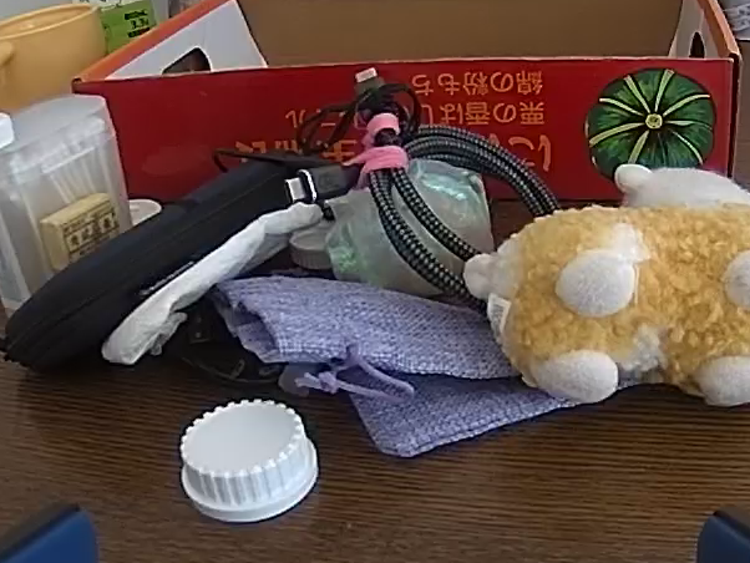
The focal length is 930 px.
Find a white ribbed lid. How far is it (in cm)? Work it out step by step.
Pixel: (249, 455)
Edges: (182, 477), (311, 445)
Apparent span = √((311 - 182)² + (477 - 445)²) = 133 px
True span ≈ 3.9 cm
Distance = focal length · true span / apparent span = 930 · 3.9 / 133 = 27.3 cm
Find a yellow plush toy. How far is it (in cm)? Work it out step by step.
Pixel: (685, 287)
Edges: (595, 207), (718, 405)
Apparent span = √((718 - 595)² + (405 - 207)²) = 233 px
True span ≈ 7.2 cm
Distance = focal length · true span / apparent span = 930 · 7.2 / 233 = 28.7 cm
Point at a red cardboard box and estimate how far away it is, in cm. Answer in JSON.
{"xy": [582, 72], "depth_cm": 39.4}
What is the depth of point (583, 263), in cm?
25.9
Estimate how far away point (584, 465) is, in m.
0.27
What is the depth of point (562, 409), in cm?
29.4
